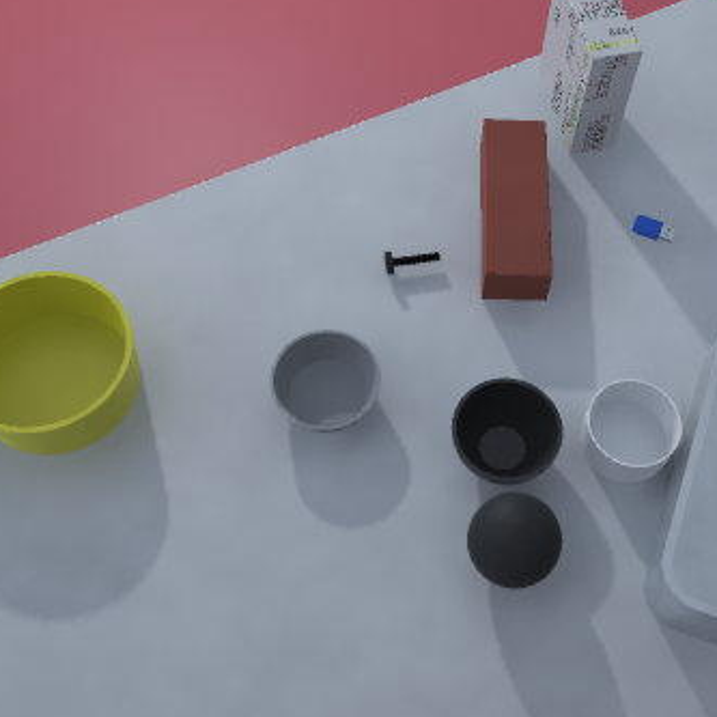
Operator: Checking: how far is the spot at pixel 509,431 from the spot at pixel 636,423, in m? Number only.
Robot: 0.100
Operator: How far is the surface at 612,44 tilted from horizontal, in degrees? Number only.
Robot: 2
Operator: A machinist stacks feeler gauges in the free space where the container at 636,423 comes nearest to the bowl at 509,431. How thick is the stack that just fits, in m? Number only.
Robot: 0.020
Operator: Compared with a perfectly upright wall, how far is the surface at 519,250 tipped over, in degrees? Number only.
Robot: 90
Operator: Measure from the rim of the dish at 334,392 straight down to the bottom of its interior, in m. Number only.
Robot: 0.027
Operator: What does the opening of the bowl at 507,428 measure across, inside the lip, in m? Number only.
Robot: 0.075
